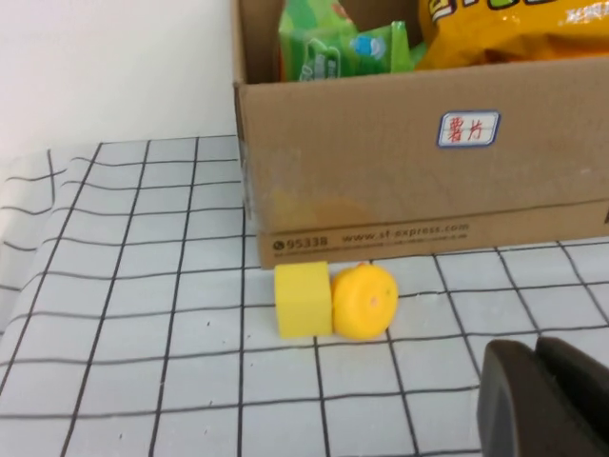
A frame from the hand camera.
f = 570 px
Input: What is the camera-relative position of the yellow toy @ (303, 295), in centimetres, with the axes x right, y down, z forward?
Output: (0.1, 3.8, 36.3)
